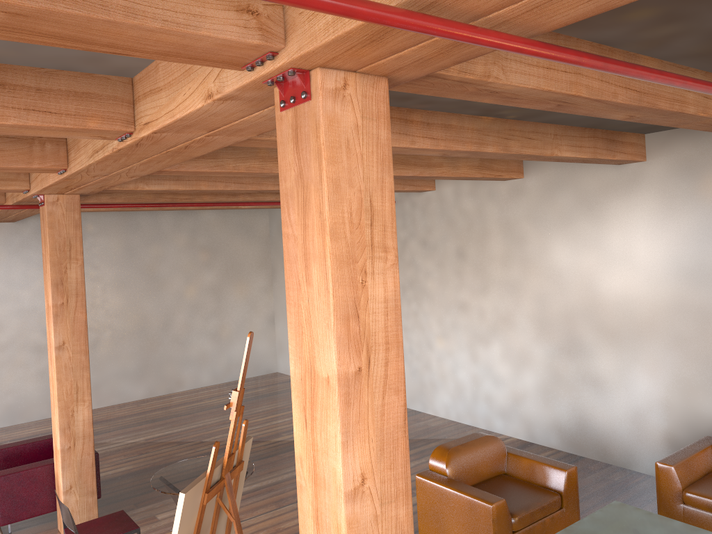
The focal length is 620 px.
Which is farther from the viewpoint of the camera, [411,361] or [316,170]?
[411,361]

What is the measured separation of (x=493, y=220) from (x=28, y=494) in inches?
224

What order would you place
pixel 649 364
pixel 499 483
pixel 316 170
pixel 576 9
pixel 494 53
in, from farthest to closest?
pixel 649 364, pixel 499 483, pixel 494 53, pixel 316 170, pixel 576 9

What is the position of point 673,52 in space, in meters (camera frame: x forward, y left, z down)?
(3.16, -1.63, -0.96)

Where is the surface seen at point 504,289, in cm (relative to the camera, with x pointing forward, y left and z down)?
(752, -181, 62)

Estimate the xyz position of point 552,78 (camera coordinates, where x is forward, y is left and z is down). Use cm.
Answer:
(270, -86, -70)

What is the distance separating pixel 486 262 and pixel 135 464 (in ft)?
16.1

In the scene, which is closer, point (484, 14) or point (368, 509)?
point (484, 14)

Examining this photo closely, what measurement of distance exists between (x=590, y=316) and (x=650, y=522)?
2.83 m

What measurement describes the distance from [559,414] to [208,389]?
251 inches

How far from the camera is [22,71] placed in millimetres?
2767

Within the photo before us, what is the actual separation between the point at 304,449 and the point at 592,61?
5.18ft

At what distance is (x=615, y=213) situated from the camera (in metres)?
6.32

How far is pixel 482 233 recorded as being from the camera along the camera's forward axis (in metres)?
7.76

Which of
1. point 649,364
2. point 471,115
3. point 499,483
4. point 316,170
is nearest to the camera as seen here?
point 316,170

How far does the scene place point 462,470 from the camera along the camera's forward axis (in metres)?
5.08

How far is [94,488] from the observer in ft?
18.5

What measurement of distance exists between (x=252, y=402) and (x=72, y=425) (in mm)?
4517

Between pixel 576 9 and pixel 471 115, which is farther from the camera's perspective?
pixel 471 115

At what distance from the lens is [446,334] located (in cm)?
834

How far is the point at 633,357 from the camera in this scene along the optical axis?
6.24m

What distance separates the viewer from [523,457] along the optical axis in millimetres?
5312

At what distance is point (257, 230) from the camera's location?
12.0 meters
